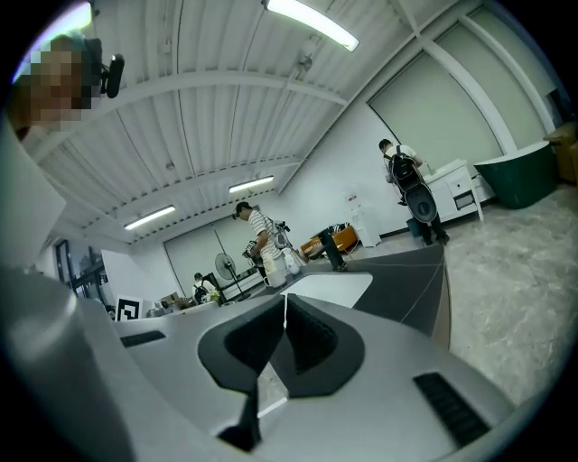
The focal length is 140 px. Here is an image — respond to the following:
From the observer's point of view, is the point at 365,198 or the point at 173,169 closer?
the point at 173,169

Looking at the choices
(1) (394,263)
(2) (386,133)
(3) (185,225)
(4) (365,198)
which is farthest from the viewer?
(3) (185,225)

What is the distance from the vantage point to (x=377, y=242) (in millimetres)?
2365

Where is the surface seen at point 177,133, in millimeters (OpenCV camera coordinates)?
(-1530, -1330, 1325)

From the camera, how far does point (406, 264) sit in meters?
0.294

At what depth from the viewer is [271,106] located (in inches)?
67.51

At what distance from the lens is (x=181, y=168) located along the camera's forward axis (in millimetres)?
1916

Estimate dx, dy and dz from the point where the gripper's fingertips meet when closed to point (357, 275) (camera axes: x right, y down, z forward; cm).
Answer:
(24.2, 10.3, 31.4)

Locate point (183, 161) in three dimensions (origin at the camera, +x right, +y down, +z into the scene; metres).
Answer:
(-1.782, -1.163, 1.839)

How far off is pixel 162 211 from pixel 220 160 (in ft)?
5.764

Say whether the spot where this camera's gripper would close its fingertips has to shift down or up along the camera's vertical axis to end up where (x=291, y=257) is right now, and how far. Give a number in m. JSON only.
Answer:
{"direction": "down", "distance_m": 0.117}

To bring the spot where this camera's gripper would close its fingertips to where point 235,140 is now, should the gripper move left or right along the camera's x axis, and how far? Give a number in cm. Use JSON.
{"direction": "left", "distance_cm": 92.4}

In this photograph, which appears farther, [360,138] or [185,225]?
[185,225]

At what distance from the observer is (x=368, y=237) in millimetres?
2411

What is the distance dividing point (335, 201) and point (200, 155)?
3.061m

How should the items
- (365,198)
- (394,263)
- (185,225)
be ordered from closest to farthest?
(394,263), (365,198), (185,225)

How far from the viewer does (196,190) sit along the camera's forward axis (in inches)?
104.76

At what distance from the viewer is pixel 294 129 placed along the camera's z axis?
2.472m

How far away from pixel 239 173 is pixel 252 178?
677mm

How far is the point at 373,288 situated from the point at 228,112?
2.412 m

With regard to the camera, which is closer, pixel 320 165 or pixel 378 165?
pixel 378 165

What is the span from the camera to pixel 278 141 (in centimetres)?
263.8

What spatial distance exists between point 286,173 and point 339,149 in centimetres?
186.1

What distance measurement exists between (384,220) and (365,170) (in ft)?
3.583

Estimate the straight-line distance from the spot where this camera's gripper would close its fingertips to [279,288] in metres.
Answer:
0.662

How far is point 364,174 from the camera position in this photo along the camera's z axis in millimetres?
2452

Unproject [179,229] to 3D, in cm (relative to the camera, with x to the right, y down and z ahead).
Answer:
(-316.8, -0.6, 333.6)
